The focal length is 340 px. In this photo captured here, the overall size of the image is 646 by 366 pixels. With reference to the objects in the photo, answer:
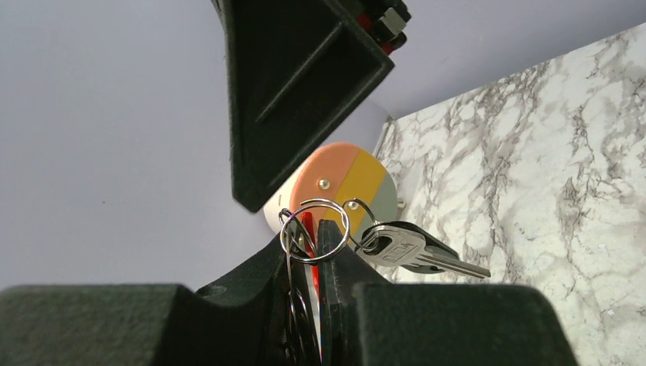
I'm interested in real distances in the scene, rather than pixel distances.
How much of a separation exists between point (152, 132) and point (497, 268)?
65.3 cm

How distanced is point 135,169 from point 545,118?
75.0 centimetres

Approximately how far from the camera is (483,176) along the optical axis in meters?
0.617

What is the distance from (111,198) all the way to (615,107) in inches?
32.93

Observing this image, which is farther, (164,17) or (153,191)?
(164,17)

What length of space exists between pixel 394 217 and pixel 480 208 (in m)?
0.180

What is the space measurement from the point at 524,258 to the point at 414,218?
24.6 cm

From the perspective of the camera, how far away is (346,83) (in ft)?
0.435

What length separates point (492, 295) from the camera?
0.108 ft

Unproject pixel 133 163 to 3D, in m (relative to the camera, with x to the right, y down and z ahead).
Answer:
(-0.354, -0.036, 0.625)

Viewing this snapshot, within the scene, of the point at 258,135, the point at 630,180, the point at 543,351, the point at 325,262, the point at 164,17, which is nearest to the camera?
the point at 543,351

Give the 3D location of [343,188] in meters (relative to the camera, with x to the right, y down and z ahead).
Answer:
(0.040, 0.011, 0.647)

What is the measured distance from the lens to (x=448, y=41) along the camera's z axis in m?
0.765

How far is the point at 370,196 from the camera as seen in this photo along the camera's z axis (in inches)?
26.61

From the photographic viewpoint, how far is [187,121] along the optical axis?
69.4cm

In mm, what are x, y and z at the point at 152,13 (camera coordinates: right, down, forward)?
(-345, -342, 676)

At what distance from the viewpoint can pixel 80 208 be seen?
22.43 inches

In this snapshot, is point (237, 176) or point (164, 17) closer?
point (237, 176)

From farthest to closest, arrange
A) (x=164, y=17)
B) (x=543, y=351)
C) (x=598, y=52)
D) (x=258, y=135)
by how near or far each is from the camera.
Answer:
(x=164, y=17), (x=598, y=52), (x=258, y=135), (x=543, y=351)

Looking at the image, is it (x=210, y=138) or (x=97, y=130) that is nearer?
(x=97, y=130)

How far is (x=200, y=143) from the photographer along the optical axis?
70.5 cm

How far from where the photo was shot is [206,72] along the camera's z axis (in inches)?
28.79

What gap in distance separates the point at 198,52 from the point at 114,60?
166 millimetres
